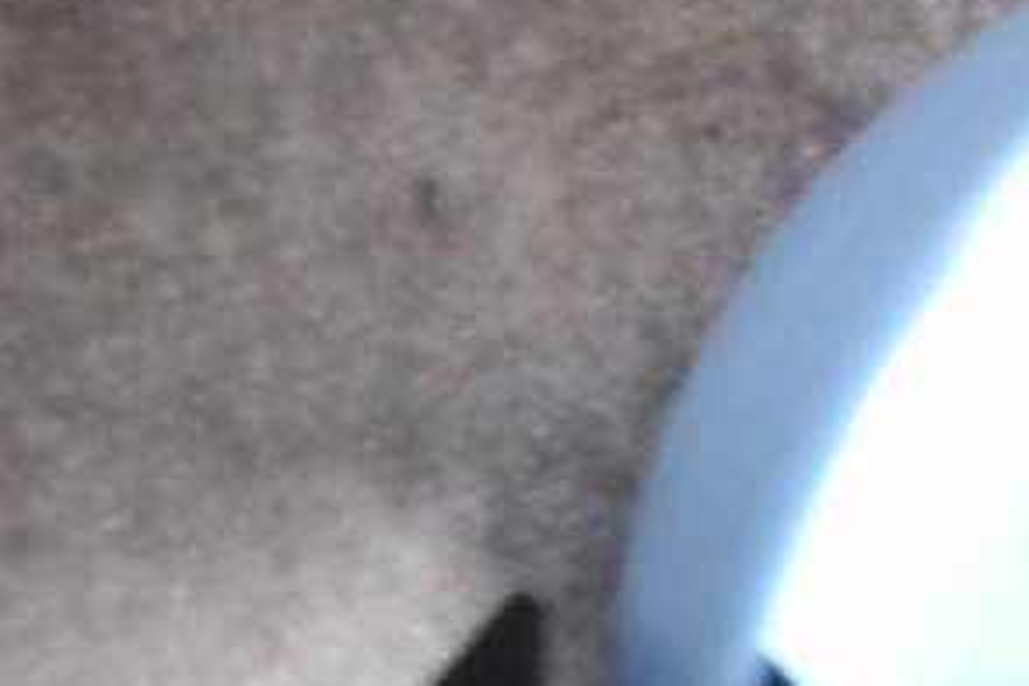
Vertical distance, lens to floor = 12.7 centimeters
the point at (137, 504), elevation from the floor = 0.0 centimeters
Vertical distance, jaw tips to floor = 2.5 centimeters
